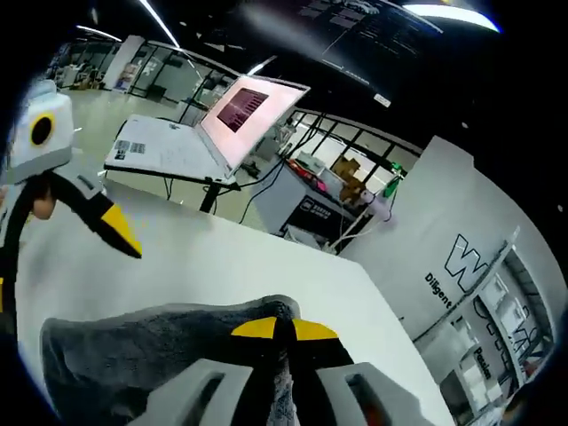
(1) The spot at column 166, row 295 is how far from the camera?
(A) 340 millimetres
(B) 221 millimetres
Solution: B
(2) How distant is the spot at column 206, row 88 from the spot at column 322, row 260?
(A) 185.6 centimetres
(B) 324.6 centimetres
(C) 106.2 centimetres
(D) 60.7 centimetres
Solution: B
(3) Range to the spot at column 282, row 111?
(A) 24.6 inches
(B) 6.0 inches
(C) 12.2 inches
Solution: C
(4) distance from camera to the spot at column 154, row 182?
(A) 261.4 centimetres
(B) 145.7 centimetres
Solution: B
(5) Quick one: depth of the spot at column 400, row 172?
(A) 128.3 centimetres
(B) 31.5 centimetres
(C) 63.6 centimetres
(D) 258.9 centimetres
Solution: D
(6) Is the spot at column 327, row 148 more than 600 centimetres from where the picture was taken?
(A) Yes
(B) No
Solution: B
